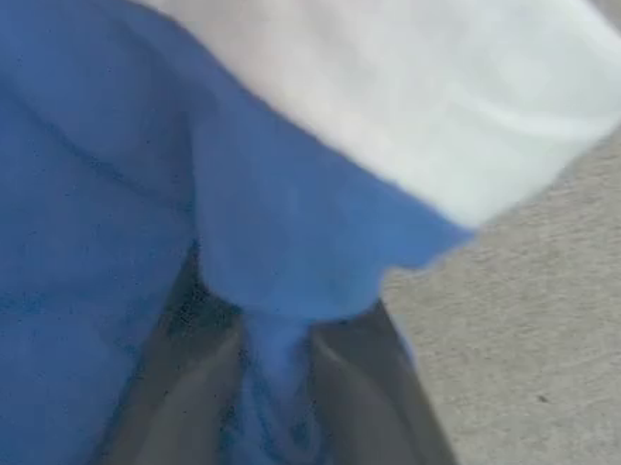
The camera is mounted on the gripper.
Estimate how far from the lens pixel (481, 395) is. (Unit: millimeters) Answer: about 193 mm
How far away from the viewer does pixel (616, 444) sit? (Unit: millimeters) Answer: about 210 mm
depth from camera for pixel (592, 255)
(Unit: millimeters) Answer: about 199 mm
Work out how far pixel (592, 406) is from the camera's viewpoint. (Unit: millimeters) Answer: about 206 mm
Find the distance between pixel (476, 427) and the camera. (Unit: millimeters) Answer: about 194 mm
distance camera pixel (597, 422)
(Unit: millimeters) Answer: about 207 mm
Distance between pixel (592, 406) and pixel (616, 444) please
(Unit: millimeters) Answer: about 15 mm
What depth would a depth sensor at the camera report for pixel (460, 296)? (Unit: millimeters) Answer: about 186 mm
